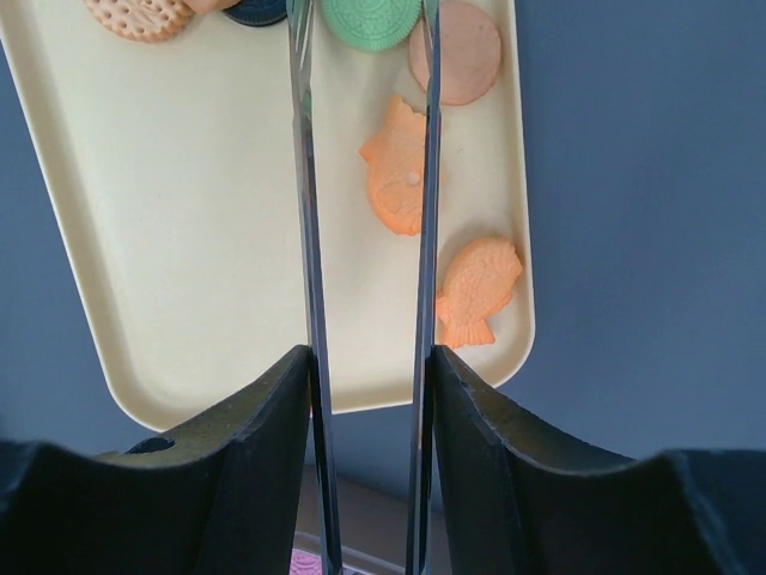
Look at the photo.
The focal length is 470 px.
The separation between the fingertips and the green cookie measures 144 mm.
